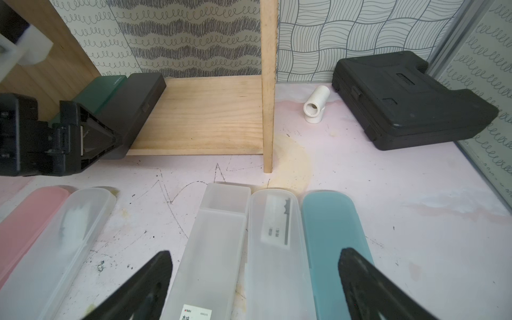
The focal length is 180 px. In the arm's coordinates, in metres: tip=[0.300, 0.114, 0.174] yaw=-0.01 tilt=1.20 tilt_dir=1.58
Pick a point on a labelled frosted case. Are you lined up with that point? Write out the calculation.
Labelled frosted case: pixel (278, 280)
Where the gripper would land if lowered straight down: (261, 297)
Error right in the image ≈ 0.021 m
Error up in the image ≈ 0.015 m
Image right, in the arm's axes = (cos(yaw), sin(yaw)) = (cos(-0.01), sin(-0.01)) = (1.000, -0.010)
Image up, in the arm's axes = (-sin(yaw), cos(yaw)) = (0.010, 1.000)
Move = error right * image right + error up * image up = 0.021 * (1.000, -0.010) + 0.015 * (0.010, 1.000) = (0.021, 0.015) m
Target = tip + move = (0.300, 0.114) + (0.021, 0.015) = (0.321, 0.129) m
Length of the move = sqrt(0.021^2 + 0.015^2) = 0.026 m
Lined up (within 0.02 m)? 0.026 >= 0.02, so no
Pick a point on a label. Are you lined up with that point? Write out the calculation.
Label: pixel (278, 206)
Where the gripper would land if lowered straight down: (261, 297)
Error right in the image ≈ 0.028 m
Error up in the image ≈ 0.103 m
Image right, in the arm's axes = (cos(yaw), sin(yaw)) = (cos(-0.01), sin(-0.01)) = (1.000, -0.010)
Image up, in the arm's axes = (-sin(yaw), cos(yaw)) = (0.010, 1.000)
Move = error right * image right + error up * image up = 0.028 * (1.000, -0.010) + 0.103 * (0.010, 1.000) = (0.029, 0.103) m
Target = tip + move = (0.300, 0.114) + (0.029, 0.103) = (0.329, 0.217) m
Length of the move = sqrt(0.029^2 + 0.103^2) = 0.107 m
Lined up (within 0.02 m)? 0.107 >= 0.02, so no
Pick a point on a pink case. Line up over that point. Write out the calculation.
Pink case: pixel (45, 197)
Where the gripper would land if lowered straight down: (261, 297)
Error right in the image ≈ -0.356 m
Error up in the image ≈ 0.125 m
Image right, in the arm's axes = (cos(yaw), sin(yaw)) = (cos(-0.01), sin(-0.01)) = (1.000, -0.010)
Image up, in the arm's axes = (-sin(yaw), cos(yaw)) = (0.010, 1.000)
Move = error right * image right + error up * image up = -0.356 * (1.000, -0.010) + 0.125 * (0.010, 1.000) = (-0.355, 0.129) m
Target = tip + move = (0.300, 0.114) + (-0.355, 0.129) = (-0.055, 0.243) m
Length of the move = sqrt((-0.355)^2 + 0.129^2) = 0.378 m
Already lined up (within 0.02 m)? 0.378 >= 0.02, so no
